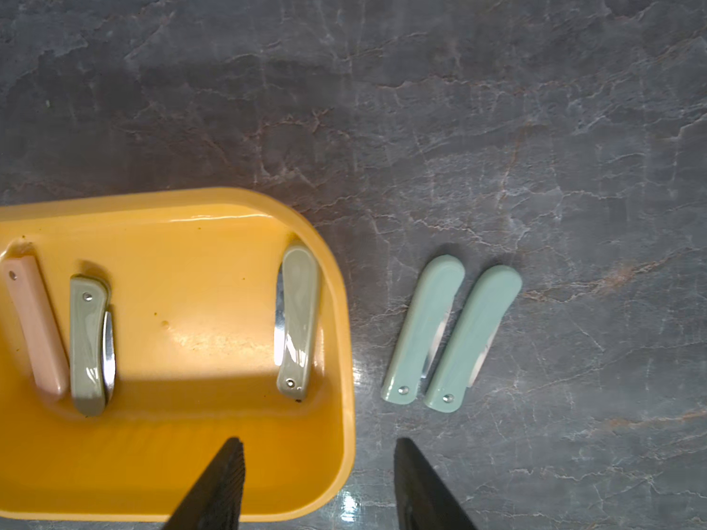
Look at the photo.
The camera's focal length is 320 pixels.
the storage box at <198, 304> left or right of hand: left
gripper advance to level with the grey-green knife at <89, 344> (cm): 10.7
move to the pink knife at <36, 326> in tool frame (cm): left: 18.6, then down: 3.5, then forward: 11.1
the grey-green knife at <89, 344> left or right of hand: left
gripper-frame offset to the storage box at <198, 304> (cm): left: 7.7, then down: 2.1, then forward: 11.5
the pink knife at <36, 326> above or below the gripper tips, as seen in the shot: above
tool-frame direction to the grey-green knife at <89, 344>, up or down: down
